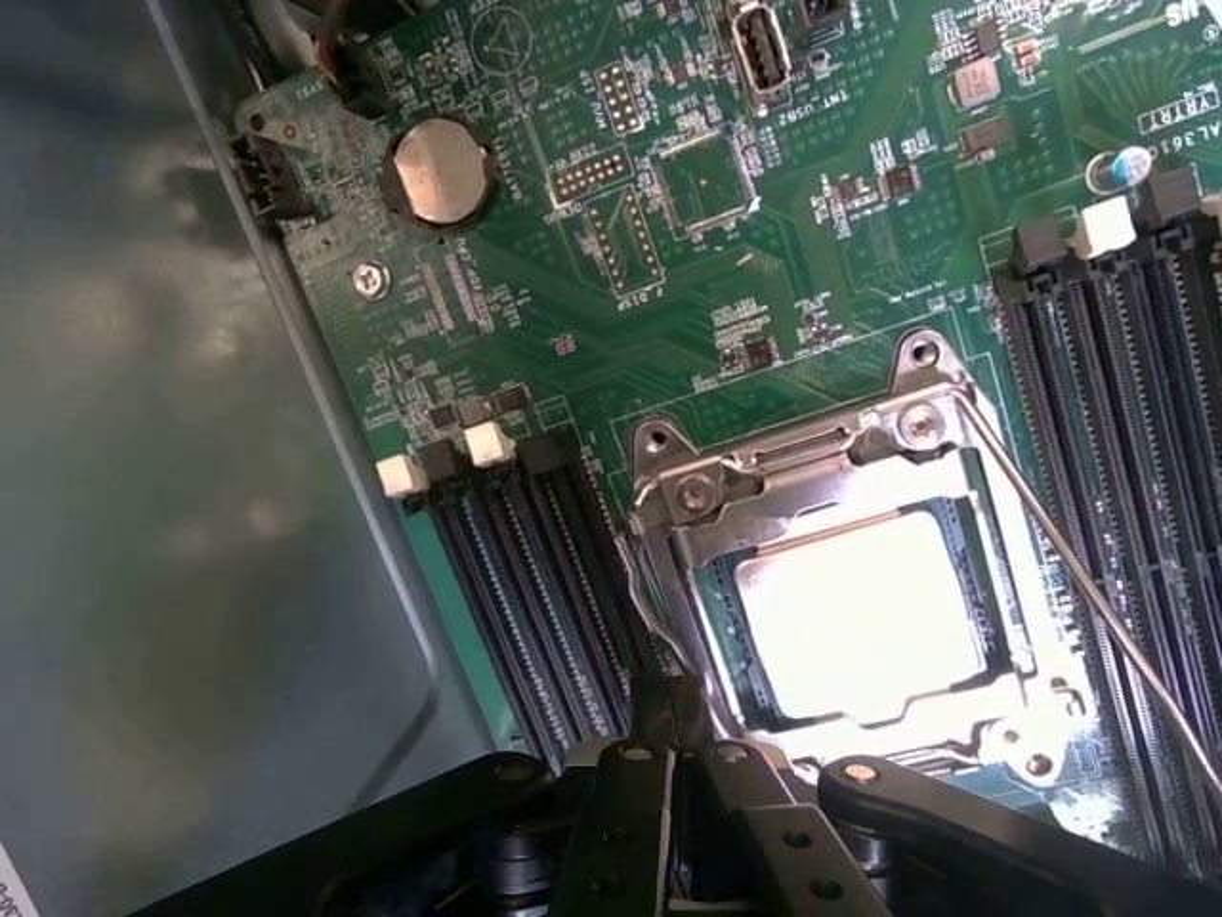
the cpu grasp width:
44 millimetres.
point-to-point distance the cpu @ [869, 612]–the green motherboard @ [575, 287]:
91 millimetres.
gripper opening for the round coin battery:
19 millimetres.
